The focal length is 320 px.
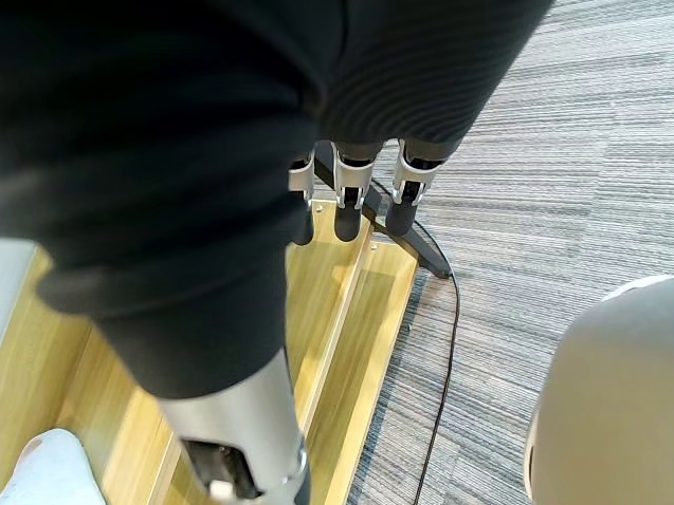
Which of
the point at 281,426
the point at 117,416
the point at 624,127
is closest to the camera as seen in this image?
the point at 281,426

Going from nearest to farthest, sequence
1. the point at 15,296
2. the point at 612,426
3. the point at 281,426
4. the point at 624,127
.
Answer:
1. the point at 281,426
2. the point at 612,426
3. the point at 15,296
4. the point at 624,127

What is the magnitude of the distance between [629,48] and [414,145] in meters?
0.664

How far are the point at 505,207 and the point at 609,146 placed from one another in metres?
0.163

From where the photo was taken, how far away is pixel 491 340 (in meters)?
0.500

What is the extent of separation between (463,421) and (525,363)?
129mm

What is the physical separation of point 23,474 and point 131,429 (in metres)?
0.118

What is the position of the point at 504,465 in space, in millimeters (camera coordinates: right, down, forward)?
(241, 308, 446)

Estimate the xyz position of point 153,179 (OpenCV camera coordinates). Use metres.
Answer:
(-0.023, -0.009, 0.040)

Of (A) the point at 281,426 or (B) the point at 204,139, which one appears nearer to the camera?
(B) the point at 204,139

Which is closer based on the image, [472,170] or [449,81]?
[449,81]

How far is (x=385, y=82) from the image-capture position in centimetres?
6.3

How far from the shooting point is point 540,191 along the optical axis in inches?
20.59

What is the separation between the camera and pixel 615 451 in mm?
114

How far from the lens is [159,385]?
0.173 feet

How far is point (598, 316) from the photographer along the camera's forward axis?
0.453 ft

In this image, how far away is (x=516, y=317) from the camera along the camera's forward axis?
1.611 feet

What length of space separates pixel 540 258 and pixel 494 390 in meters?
0.216

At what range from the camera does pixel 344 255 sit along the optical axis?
0.393 metres

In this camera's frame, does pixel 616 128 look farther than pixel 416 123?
Yes

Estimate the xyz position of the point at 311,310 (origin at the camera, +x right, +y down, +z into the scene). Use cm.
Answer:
(-3.2, 7.3, 39.0)

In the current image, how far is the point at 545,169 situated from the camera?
0.527 meters

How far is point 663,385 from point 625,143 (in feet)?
1.712
